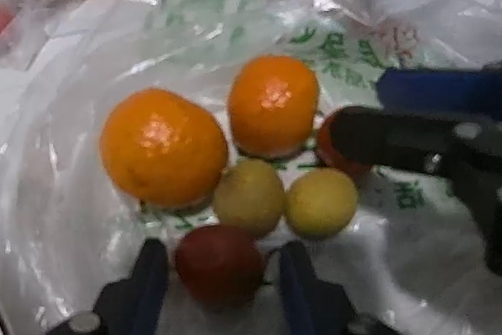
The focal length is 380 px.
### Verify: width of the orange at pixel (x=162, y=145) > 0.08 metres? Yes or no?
no

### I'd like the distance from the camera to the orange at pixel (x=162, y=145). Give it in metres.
0.116 metres

